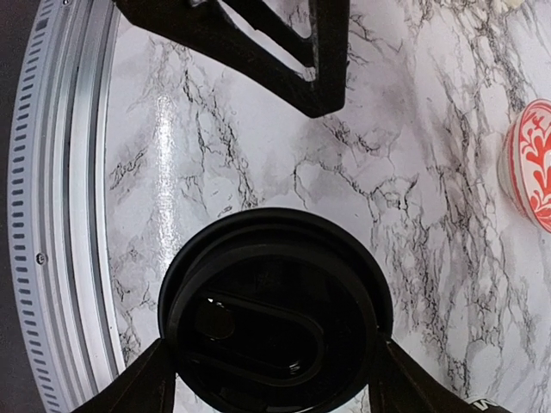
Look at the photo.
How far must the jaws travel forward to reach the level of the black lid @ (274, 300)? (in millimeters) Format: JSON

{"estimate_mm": 8}

